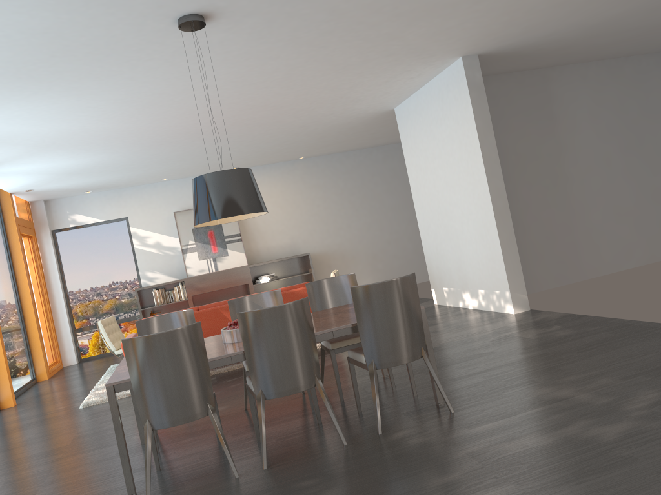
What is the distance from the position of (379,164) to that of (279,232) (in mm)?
2720

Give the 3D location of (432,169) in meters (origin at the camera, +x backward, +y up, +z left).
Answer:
(-8.15, 1.04, -1.46)

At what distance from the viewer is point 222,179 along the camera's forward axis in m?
4.09

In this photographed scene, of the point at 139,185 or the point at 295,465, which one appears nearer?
the point at 295,465

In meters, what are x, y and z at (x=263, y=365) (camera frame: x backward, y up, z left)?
(-3.59, -0.77, 0.42)

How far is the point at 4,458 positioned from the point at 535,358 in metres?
4.66

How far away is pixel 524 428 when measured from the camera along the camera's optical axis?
10.9 ft

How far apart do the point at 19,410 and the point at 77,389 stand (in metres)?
0.79

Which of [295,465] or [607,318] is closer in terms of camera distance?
[295,465]

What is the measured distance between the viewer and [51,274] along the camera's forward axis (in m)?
10.7

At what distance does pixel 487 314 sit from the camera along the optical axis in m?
7.20

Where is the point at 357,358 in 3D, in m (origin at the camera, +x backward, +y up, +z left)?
(-4.02, -0.81, -0.19)

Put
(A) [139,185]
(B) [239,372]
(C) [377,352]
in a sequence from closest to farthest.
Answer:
(C) [377,352] → (B) [239,372] → (A) [139,185]

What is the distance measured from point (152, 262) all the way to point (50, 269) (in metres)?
1.83

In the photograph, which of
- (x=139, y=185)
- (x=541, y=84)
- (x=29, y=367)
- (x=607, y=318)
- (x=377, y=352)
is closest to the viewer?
(x=377, y=352)

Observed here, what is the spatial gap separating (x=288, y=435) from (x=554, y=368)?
2.06m

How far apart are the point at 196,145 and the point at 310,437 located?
5.90 meters

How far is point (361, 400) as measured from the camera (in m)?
4.55

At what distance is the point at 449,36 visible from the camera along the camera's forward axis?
19.6 feet

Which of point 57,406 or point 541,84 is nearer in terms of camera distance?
point 57,406

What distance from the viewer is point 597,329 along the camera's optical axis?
5.27m

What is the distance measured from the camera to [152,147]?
825 cm

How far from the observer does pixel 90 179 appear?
31.8 ft
